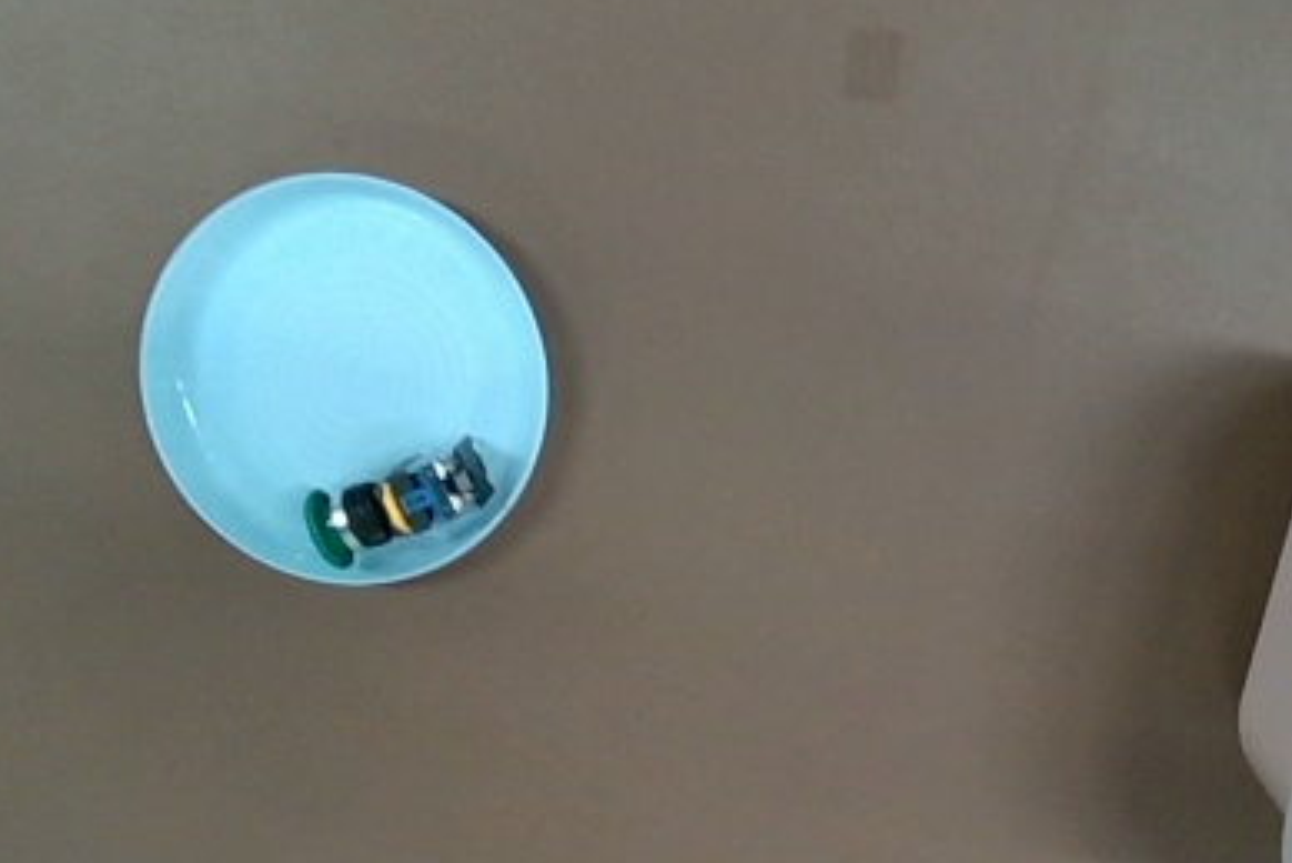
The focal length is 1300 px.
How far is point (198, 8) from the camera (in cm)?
56.1
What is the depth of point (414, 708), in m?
0.625
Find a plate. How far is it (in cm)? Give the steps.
Pixel: (341, 328)
Endpoints: (344, 174), (344, 584)
Apparent size = 584 - 174 = 410 px
Actual size ≈ 18.2 cm
Depth = focal length * actual size / apparent size = 1300 * 18.2 / 410 = 57.7 cm
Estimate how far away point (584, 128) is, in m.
0.566
